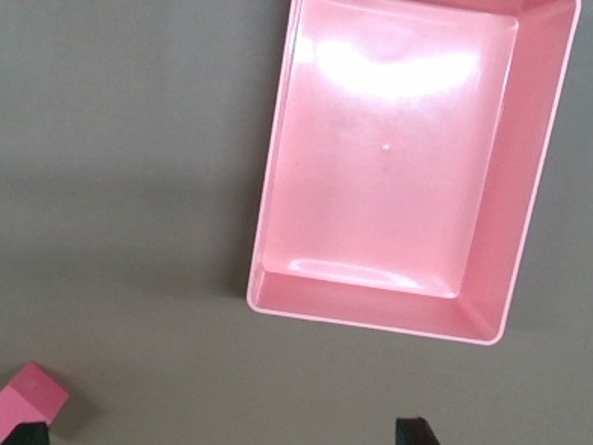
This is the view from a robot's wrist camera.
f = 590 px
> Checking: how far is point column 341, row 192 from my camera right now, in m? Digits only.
0.62
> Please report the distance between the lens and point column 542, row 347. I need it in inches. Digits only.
26
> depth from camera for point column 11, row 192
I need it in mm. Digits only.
609
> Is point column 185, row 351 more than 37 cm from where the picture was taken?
yep
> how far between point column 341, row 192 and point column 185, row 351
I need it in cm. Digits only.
25
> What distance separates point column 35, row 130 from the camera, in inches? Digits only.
23
